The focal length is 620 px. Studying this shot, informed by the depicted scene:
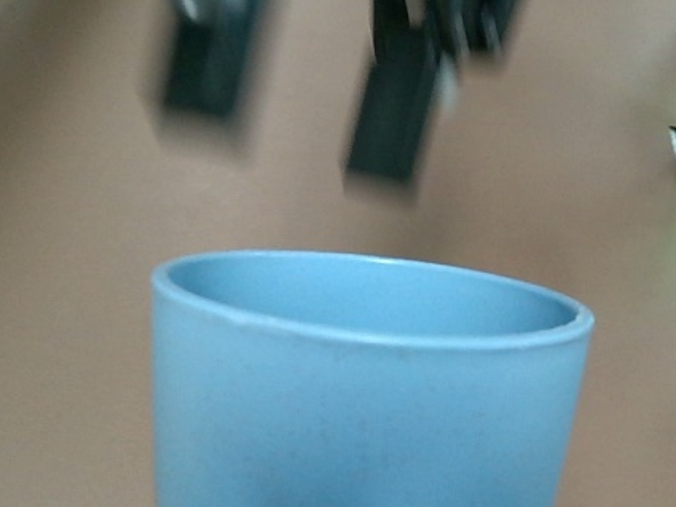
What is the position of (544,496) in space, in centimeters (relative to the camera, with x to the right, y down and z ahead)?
(3.5, 4.1, 9.9)

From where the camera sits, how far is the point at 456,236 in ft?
2.27

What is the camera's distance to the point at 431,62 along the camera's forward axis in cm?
26.5

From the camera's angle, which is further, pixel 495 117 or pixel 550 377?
pixel 495 117

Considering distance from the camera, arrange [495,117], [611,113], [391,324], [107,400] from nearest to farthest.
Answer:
[391,324] < [107,400] < [495,117] < [611,113]

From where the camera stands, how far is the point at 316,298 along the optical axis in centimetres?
14.0

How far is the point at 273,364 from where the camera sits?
3.21 inches

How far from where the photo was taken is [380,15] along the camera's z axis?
276 millimetres

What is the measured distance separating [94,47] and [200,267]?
0.71 meters

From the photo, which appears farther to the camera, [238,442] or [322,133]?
[322,133]

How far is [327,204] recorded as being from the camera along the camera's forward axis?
2.226 feet

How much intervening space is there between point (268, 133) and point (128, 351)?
301mm

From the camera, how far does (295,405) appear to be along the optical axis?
0.08 metres

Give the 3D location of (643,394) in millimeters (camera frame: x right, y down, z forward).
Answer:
(324, 150, 620)

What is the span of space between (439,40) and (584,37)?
0.85m

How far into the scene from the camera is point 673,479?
1.873 feet

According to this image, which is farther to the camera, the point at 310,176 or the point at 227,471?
the point at 310,176

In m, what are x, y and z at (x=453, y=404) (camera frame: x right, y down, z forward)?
(0.016, 0.020, 0.082)

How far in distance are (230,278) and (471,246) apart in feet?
1.92

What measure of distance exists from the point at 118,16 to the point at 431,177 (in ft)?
1.38

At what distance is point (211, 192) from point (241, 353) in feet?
1.94

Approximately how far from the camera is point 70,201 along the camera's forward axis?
2.026 ft

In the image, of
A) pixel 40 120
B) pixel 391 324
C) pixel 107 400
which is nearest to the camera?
pixel 391 324
